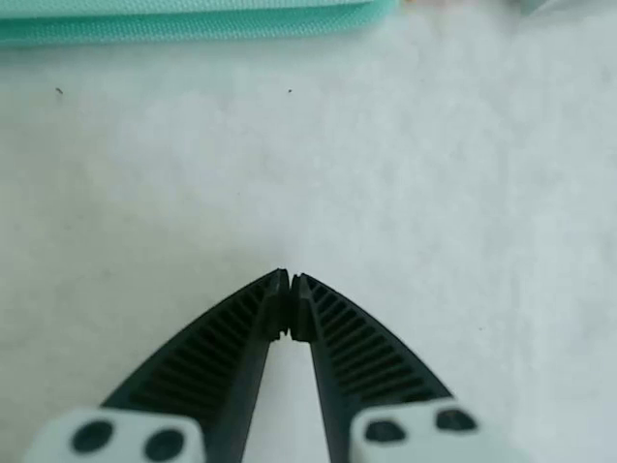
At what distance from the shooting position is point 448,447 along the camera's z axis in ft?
0.229

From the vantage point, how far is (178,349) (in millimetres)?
99

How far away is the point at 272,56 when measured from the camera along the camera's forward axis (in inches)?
5.83

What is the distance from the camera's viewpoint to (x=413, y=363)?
0.305 ft

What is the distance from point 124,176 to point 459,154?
0.111 metres

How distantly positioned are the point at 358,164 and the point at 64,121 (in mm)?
94

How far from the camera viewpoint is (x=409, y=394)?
0.086 meters

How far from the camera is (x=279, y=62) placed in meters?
0.148

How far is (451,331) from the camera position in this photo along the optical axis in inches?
5.70

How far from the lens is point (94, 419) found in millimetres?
76

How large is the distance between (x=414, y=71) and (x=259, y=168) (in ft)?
0.210

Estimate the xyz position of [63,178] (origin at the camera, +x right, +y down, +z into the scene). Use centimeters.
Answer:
(-7.5, -1.6, 13.7)

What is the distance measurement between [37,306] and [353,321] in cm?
9.6

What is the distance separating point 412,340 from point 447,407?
66mm

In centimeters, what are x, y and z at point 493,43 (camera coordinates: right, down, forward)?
(6.5, -6.6, 15.2)

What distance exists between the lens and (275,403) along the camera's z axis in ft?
0.441

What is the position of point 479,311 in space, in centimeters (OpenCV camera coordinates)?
(5.8, 2.7, 14.6)

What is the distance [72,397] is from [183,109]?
9.4 cm
